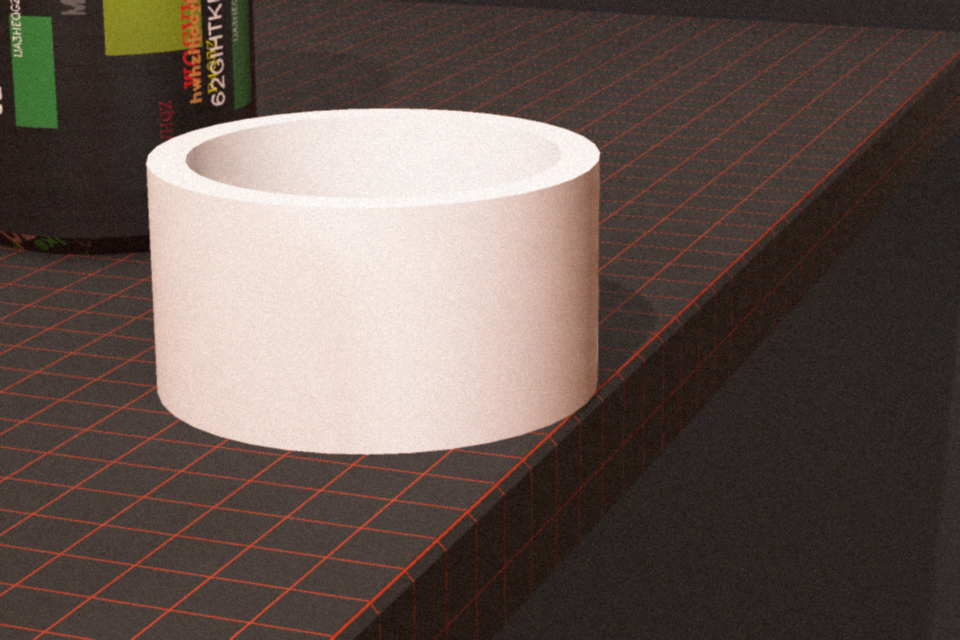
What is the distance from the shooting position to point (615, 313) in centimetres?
53.0

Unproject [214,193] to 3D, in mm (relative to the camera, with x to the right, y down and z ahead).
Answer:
(-50, -24, 438)

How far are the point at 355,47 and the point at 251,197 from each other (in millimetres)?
439

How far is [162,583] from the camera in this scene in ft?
1.252

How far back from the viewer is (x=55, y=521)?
16.08 inches

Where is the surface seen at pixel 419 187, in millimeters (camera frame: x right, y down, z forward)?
(-13, -29, 510)

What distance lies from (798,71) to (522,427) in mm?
394

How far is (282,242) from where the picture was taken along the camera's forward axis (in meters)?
0.431

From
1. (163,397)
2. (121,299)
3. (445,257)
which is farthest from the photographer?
(121,299)

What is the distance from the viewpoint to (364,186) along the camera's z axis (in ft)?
1.676

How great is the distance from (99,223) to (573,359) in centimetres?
16.3

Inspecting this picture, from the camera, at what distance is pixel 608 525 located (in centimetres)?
100.4

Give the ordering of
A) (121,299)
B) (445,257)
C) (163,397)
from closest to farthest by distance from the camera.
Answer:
(445,257), (163,397), (121,299)

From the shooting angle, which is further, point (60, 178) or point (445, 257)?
point (60, 178)

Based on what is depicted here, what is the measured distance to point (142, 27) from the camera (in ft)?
1.845

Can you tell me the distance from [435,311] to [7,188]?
18.1 centimetres

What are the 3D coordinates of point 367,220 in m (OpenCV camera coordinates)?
(-0.021, -0.018, 0.427)

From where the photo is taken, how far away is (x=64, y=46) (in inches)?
22.07

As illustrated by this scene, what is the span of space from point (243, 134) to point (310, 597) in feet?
0.484

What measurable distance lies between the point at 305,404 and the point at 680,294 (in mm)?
134

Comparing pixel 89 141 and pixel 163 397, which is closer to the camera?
pixel 163 397

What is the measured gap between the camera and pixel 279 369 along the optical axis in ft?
1.440
